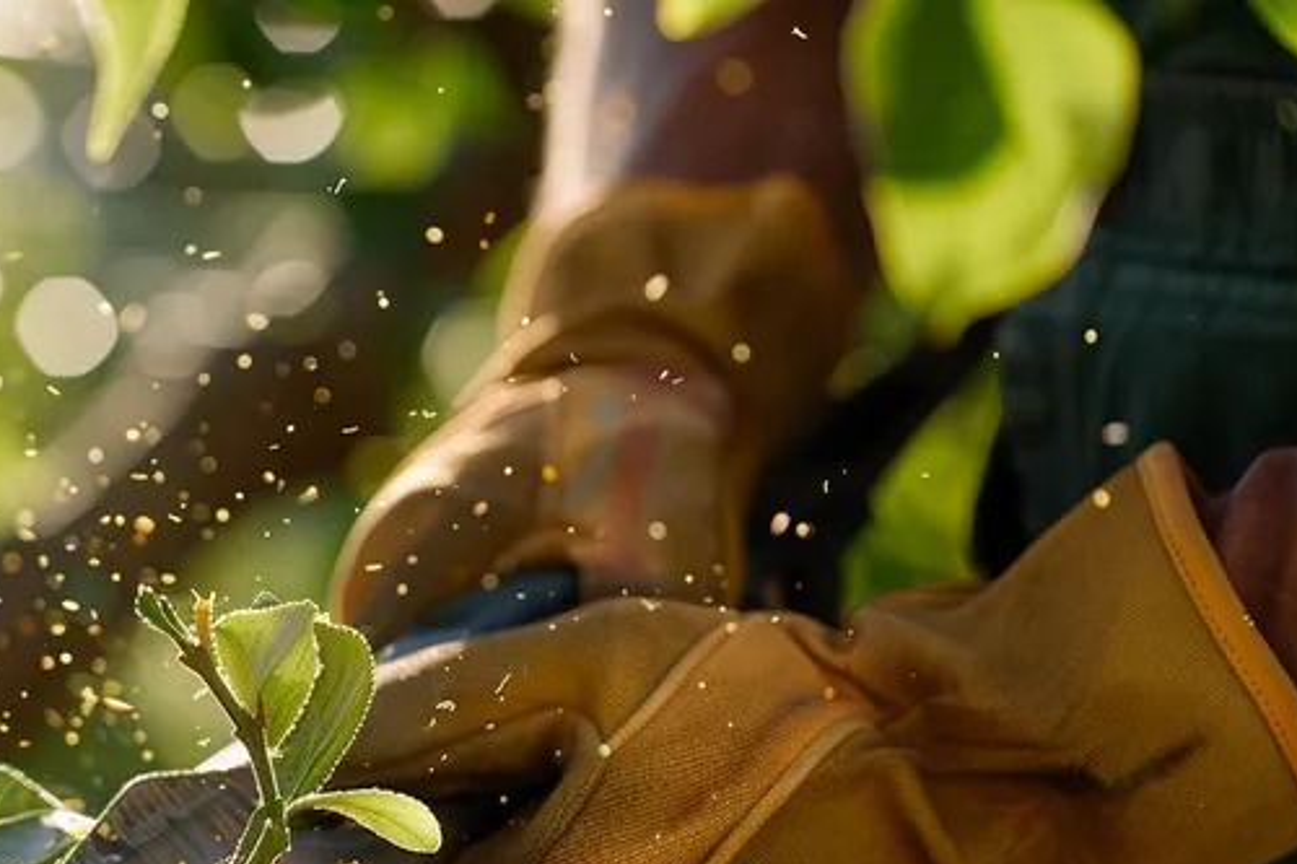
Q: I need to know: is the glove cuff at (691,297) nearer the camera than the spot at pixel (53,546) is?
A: Yes.
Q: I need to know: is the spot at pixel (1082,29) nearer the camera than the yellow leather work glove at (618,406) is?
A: Yes.
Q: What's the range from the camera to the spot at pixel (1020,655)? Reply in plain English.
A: The spot at pixel (1020,655) is at a depth of 95.0 centimeters.
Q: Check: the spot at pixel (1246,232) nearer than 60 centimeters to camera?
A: No.
